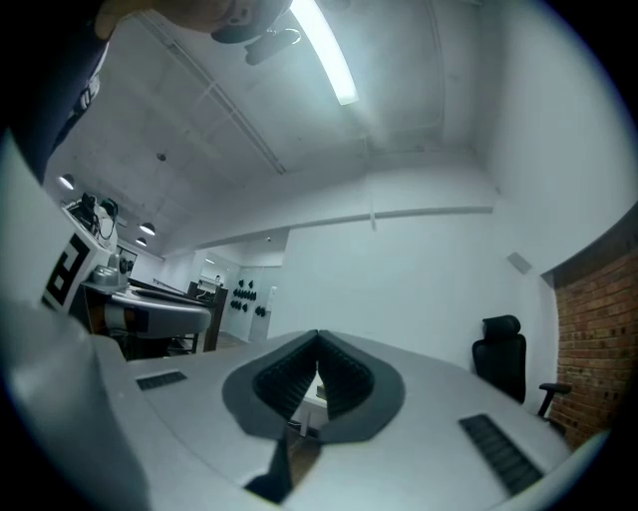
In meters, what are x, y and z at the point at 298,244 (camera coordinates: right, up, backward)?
(-0.259, 0.134, -1.707)

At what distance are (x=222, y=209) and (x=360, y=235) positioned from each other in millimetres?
3244

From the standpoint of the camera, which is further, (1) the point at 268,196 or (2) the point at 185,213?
(2) the point at 185,213

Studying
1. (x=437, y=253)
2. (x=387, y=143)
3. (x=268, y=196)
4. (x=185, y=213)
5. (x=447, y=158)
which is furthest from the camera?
(x=185, y=213)

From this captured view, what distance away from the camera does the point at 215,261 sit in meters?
4.206

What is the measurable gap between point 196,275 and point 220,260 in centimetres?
93.2

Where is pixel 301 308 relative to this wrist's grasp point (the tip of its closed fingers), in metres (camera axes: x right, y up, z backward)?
(-0.177, -0.449, -1.255)

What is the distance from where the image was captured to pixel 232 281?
445.2 cm

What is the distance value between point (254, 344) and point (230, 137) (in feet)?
10.843

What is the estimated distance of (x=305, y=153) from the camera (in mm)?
2168

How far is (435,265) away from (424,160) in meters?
1.345

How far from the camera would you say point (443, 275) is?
0.997 m

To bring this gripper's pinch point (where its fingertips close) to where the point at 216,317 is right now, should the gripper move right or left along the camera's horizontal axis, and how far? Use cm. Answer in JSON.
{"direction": "left", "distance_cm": 155.2}

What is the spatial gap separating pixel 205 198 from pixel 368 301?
4.746 m

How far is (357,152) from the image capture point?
1993 mm

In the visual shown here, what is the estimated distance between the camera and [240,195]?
293.4 cm

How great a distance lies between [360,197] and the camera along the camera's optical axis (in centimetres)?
159.4

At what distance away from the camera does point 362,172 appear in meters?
1.770

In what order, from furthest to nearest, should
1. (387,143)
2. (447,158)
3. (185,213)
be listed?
(185,213) > (387,143) > (447,158)

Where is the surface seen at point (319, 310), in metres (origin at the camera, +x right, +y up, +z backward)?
(-0.014, -0.492, -1.289)

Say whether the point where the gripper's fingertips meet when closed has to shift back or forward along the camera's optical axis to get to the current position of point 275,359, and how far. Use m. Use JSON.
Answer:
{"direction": "back", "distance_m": 0.040}

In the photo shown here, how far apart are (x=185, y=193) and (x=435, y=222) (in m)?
5.538

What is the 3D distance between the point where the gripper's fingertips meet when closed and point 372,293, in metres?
1.181

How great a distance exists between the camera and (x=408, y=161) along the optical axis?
4.992ft

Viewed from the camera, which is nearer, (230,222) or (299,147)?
(299,147)

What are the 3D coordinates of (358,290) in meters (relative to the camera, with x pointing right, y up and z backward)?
(0.315, -0.299, -1.230)

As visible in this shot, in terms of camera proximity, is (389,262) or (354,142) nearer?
(389,262)
